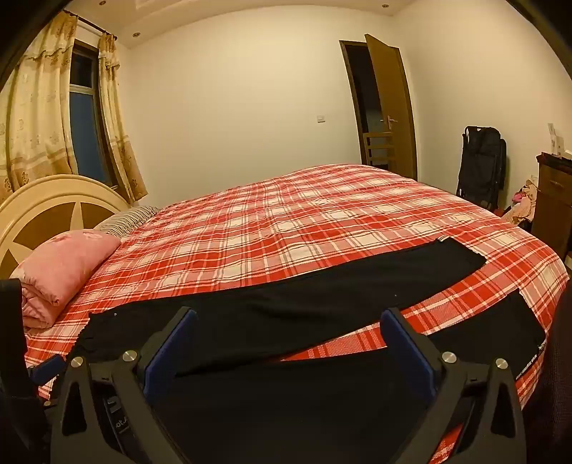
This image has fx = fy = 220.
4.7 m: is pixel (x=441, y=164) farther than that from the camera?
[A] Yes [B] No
[B]
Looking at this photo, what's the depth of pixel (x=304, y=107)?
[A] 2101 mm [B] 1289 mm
[A]
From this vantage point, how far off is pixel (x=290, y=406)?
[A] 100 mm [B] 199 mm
[B]
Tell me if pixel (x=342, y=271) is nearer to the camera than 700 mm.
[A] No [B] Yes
[B]
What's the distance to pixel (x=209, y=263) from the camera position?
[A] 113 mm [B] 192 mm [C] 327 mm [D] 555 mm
[D]
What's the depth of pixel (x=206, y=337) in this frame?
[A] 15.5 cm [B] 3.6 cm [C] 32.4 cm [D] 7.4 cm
[C]
